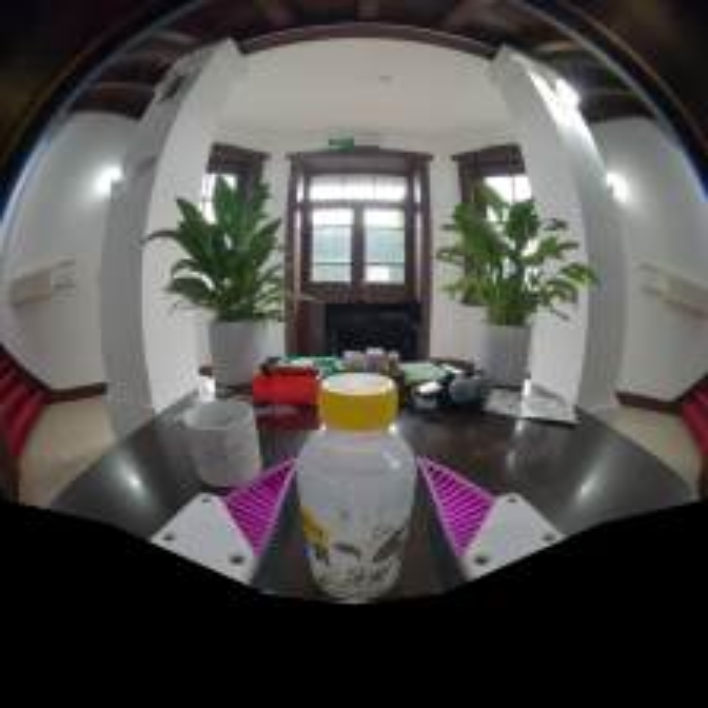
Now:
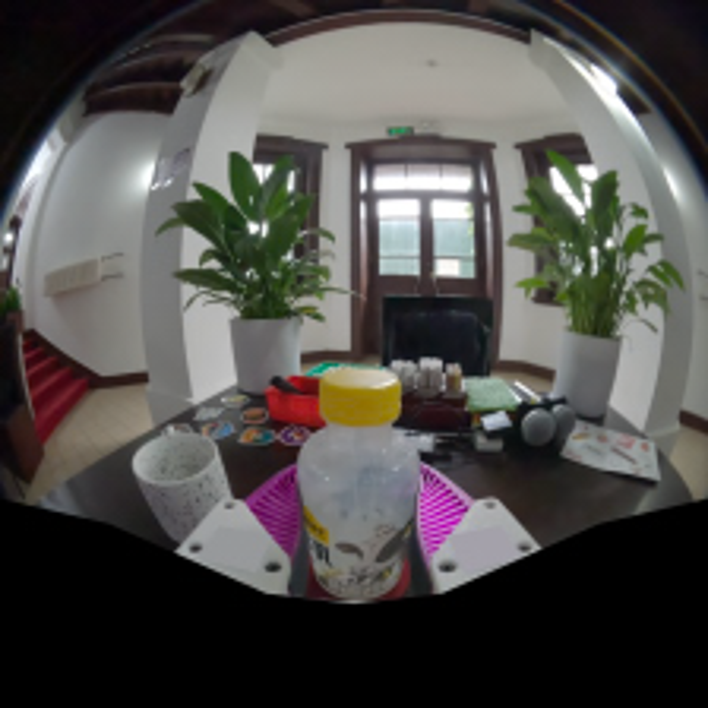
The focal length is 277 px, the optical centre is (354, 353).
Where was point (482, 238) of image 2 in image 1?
[411, 245]
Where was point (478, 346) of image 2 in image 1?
[410, 341]
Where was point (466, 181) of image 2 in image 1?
[399, 191]
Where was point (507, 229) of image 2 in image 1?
[437, 236]
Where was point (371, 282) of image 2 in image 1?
[303, 289]
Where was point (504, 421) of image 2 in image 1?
[435, 387]
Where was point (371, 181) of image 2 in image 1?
[308, 191]
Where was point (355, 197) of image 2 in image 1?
[292, 206]
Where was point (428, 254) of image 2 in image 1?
[358, 261]
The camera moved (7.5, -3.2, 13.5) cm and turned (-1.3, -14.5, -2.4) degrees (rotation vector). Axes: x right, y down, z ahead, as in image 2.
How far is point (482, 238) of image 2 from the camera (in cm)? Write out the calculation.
Match in image 1: (411, 245)
Lens distortion: too large to triangulate
Depth by eye ~ 298.9 cm
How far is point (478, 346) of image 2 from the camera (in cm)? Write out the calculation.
Match in image 1: (410, 341)
Lens distortion: too large to triangulate
Depth by eye ~ 87.9 cm
